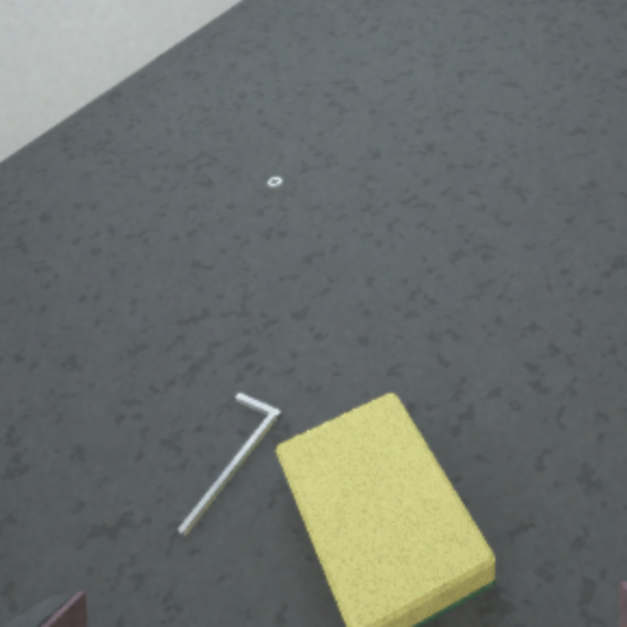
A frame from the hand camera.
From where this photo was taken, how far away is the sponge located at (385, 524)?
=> About 10.0 inches
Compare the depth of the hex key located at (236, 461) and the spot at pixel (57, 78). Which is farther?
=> The spot at pixel (57, 78)
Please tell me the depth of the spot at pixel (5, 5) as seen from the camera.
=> About 27.7 inches
